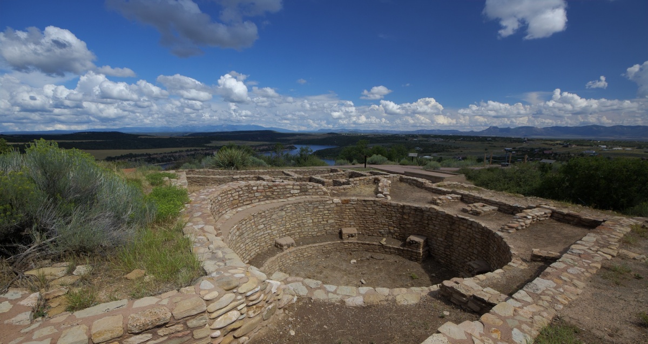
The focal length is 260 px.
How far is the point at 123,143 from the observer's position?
5125 cm

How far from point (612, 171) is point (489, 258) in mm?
8598

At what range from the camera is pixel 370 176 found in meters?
13.3

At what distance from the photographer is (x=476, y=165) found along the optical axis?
2258 cm

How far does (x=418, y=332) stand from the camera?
3.63 m

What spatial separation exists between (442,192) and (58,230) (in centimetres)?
1130

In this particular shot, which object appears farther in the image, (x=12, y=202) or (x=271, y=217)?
(x=271, y=217)

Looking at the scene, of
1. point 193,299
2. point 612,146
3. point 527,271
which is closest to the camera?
point 193,299

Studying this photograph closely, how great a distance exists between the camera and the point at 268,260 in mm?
7555

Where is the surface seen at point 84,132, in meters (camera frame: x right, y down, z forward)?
(-58.92, -9.63, 64.44)

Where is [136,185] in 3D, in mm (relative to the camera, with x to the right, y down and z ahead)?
(-5029, 356, 7039)

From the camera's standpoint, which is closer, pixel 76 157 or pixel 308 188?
pixel 76 157

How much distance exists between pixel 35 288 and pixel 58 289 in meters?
0.24

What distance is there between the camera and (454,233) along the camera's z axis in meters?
8.17

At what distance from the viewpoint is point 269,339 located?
341 centimetres

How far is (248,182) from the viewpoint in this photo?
9.24 meters

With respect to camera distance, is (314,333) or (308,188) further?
(308,188)

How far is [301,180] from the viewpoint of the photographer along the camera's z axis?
13.2 meters

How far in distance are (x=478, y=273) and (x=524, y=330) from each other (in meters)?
4.22

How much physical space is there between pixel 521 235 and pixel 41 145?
1025 cm

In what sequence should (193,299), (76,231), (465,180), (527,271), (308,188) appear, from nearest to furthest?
(193,299)
(76,231)
(527,271)
(308,188)
(465,180)

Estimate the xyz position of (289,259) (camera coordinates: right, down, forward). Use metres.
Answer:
(-1.09, 2.75, 8.21)

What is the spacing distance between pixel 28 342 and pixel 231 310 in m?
1.66
